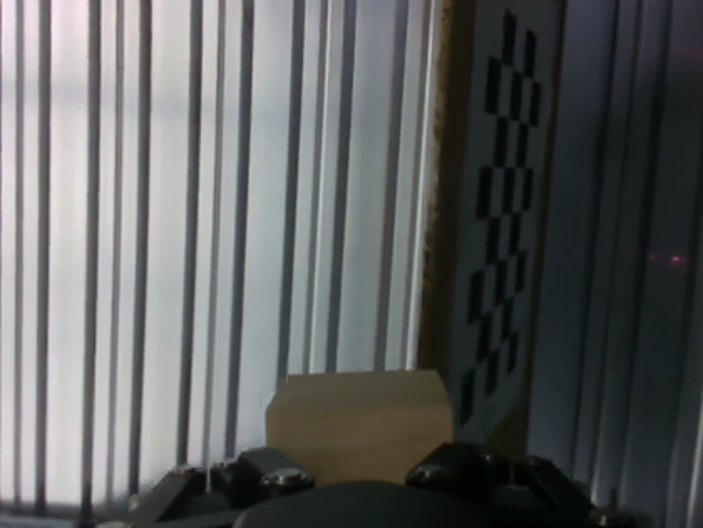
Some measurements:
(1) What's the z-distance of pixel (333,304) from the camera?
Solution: 62 cm.
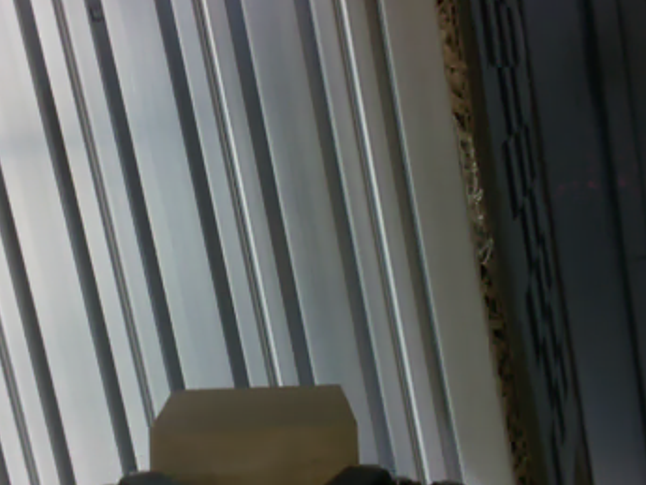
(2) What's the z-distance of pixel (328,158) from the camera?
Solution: 51 cm.
